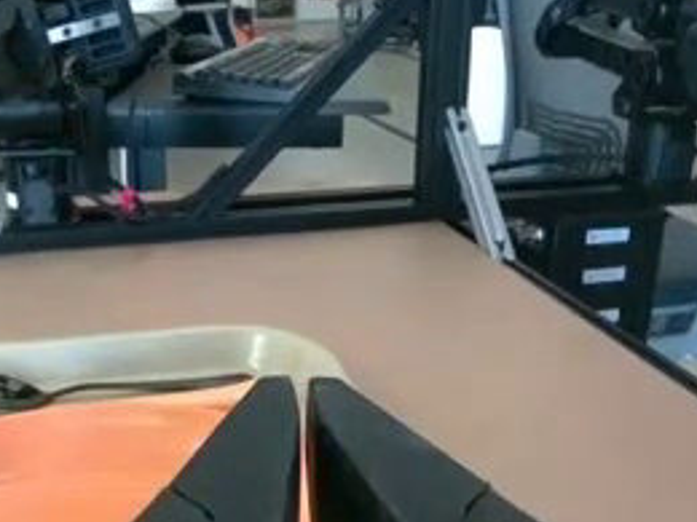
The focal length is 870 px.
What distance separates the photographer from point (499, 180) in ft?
3.163

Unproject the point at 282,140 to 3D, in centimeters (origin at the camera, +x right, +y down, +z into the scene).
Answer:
(-6.4, -11.2, 80.8)

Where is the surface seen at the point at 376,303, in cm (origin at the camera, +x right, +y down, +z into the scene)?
(1.8, 3.2, 66.6)

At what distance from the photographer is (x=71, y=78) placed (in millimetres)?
680

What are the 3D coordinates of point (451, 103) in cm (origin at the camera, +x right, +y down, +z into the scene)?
(9.1, -14.6, 82.3)

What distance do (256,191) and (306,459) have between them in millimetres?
796

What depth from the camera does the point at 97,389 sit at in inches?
20.59

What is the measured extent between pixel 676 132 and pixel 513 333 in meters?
0.407

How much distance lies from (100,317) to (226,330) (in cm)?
11.5

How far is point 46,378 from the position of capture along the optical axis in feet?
1.740

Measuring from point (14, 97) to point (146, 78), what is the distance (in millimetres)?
595

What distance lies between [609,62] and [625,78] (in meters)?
0.023

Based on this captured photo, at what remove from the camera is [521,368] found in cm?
57.2

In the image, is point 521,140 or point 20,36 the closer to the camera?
point 20,36

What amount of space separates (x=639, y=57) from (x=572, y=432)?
0.510 meters

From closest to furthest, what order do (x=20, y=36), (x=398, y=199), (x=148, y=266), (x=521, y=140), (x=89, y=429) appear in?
(x=89, y=429), (x=20, y=36), (x=148, y=266), (x=398, y=199), (x=521, y=140)

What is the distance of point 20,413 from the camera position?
0.484 metres

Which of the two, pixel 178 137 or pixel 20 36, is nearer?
pixel 20 36

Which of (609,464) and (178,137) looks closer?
(609,464)

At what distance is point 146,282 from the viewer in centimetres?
69.1

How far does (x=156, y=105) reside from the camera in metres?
1.122

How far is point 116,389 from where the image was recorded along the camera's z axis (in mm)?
528

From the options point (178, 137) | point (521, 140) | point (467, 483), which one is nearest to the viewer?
point (467, 483)
